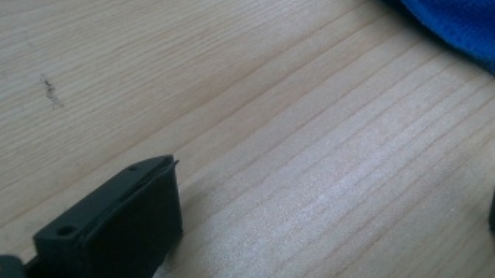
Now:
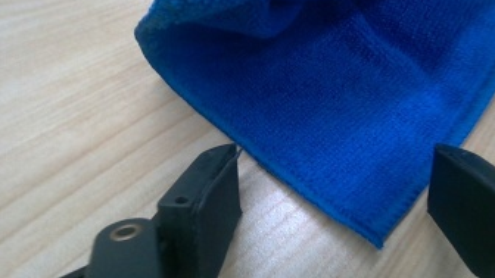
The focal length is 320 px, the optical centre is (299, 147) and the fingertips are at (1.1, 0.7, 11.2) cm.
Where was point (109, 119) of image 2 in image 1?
[317, 14]
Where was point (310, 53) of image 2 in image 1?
out of view
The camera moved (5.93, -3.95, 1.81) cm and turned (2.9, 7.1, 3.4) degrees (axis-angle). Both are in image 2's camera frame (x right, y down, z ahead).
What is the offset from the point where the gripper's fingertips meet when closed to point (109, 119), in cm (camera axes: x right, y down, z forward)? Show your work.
In image 1: (317, 14)
Lens distortion: small
With the camera's turn undone = (317, 14) rotated by (-2.9, -7.1, -3.4) degrees = (270, 33)
Parallax in x = 270 − 109 = 161 px
Pixels from centre = 270 − 299 = -29 px
Depth = (focal length × move right − pixels from centre × move ahead) ÷ parallax = (320 × 5.93 − (-29) × 1.81) ÷ 161 = (1897.6 − (-52.49)) ÷ 161 = 1950.09 ÷ 161 = 12.1 cm
Right of the camera = (x − centre x) × depth ÷ focal length = (109 − 299) × 12.1 ÷ 320 = -7.2 cm
Down from the camera = (y − centre y) × depth ÷ focal length = (119 − 147) × 12.1 ÷ 320 = -1.1 cm
Offset = (right, down, depth) − fingertips = (-7.2, -1.1, 12.1) − (1.1, 0.7, 11.2) = (-8.3, -1.8, 0.9) cm
Between the fingers? no
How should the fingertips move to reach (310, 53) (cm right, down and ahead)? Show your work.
In image 1: out of view, so can't triangulate
Estimated depth ≈ 12.2 cm
Right of the camera = (x − centre x) × depth ÷ focal length = (310 − 299) × 12.2 ÷ 320 = 0.4 cm
Down from the camera = (y − centre y) × depth ÷ focal length = (53 − 147) × 12.2 ÷ 320 = -3.6 cm
Offset = (right, down, depth) − fingertips = (0.4, -3.6, 12.2) − (1.1, 0.7, 11.2) = (-0.7, -4.3, 1.0) cm
Between the fingers? no
